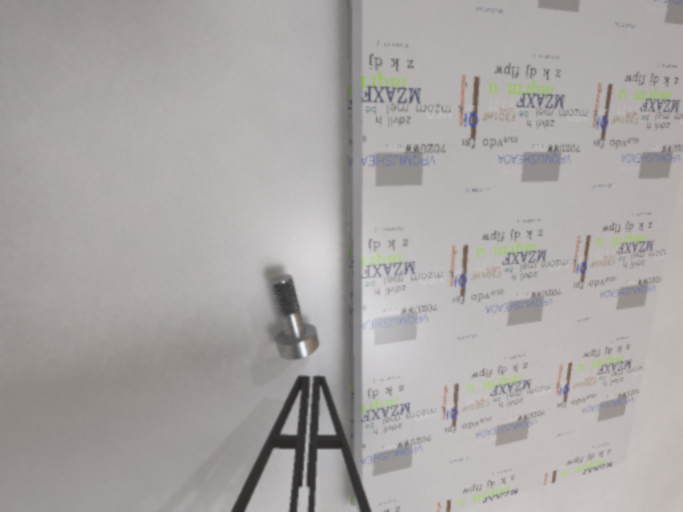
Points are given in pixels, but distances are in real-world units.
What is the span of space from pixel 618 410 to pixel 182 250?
0.208 meters

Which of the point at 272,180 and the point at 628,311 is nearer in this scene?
the point at 272,180

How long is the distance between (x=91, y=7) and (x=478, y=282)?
14.9 cm

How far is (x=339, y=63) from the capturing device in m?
0.125

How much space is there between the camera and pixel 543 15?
12.4 cm

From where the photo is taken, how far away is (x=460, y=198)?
0.430 feet

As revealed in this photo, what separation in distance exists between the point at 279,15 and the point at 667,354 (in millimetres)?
253

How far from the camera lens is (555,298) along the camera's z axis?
153 millimetres

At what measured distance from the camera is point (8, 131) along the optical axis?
10.6cm

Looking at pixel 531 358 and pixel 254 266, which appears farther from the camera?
pixel 531 358

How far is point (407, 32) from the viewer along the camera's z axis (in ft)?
0.373

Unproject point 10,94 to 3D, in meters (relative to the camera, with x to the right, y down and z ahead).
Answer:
(-0.092, -0.045, 0.104)

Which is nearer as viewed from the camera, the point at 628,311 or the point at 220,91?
the point at 220,91

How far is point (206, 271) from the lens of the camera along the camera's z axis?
129 millimetres

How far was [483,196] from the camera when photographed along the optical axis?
13.3 cm

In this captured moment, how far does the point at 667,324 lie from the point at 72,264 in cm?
27.4

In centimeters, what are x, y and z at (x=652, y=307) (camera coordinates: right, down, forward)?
(14.2, 2.3, 17.0)
